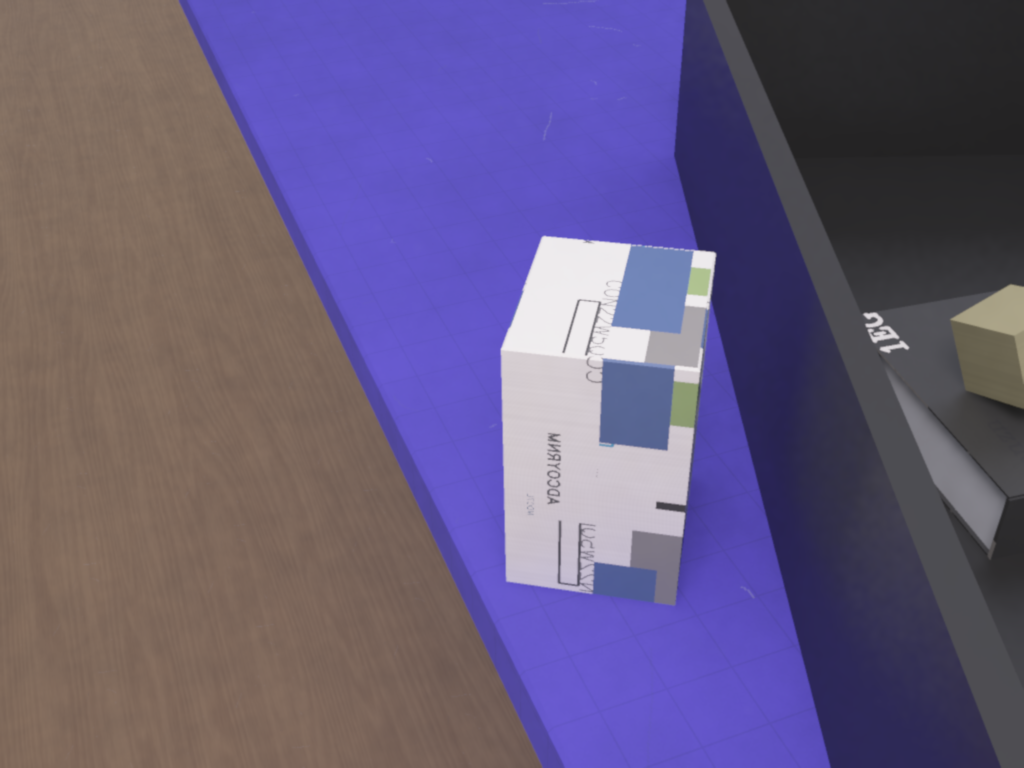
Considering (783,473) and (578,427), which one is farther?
(783,473)

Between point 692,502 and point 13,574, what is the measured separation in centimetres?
138.3

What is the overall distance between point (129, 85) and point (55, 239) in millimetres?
757

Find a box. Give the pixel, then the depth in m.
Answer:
[603, 416], 0.398 m

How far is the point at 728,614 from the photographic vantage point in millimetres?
443

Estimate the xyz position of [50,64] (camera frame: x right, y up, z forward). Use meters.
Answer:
(-1.200, 0.831, 3.063)

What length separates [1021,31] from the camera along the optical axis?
2.246 feet

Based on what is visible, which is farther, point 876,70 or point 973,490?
point 876,70

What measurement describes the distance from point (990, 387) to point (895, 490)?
0.598 ft

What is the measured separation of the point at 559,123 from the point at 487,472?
0.349m

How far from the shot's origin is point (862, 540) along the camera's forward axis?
350 millimetres

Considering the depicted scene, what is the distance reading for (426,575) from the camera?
1614 millimetres

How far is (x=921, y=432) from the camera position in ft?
1.629

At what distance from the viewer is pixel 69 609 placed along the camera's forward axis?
1.573 meters

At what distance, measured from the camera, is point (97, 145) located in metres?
2.682

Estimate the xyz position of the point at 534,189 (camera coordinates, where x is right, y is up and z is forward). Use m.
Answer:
(0.014, 0.117, 0.711)

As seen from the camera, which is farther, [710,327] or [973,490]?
[710,327]

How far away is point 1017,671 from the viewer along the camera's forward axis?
41.7cm
